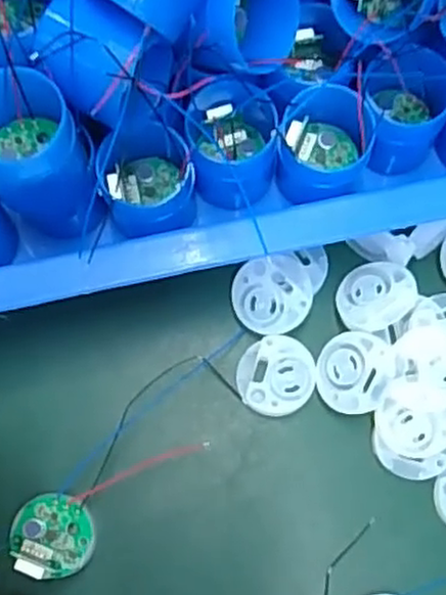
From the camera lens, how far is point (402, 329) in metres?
0.229

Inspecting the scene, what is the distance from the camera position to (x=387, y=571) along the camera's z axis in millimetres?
217

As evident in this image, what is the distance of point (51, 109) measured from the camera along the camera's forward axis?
0.221 meters

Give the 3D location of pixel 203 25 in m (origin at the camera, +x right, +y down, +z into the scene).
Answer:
(-0.006, -0.077, 0.222)

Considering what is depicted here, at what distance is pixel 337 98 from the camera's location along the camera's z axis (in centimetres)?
24.1

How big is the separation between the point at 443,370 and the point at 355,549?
0.063 meters

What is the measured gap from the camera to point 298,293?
9.40 inches

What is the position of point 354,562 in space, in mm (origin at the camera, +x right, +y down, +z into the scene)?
(42, 84, 217)

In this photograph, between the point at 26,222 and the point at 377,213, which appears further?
the point at 26,222

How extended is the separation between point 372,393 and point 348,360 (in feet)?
0.044

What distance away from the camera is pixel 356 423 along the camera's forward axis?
23.2 cm

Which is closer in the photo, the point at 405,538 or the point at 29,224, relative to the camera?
the point at 405,538

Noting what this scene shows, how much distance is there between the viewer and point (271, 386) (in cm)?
23.5

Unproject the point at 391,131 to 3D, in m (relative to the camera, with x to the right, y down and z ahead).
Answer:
(0.054, -0.052, 0.240)

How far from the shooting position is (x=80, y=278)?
0.711 feet

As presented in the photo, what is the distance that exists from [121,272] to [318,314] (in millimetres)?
68

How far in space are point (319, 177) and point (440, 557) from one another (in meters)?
0.127

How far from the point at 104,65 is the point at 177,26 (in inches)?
0.93

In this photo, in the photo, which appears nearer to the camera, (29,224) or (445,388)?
(445,388)

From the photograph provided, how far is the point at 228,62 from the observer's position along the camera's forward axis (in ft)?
0.764

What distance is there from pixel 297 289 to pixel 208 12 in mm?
86
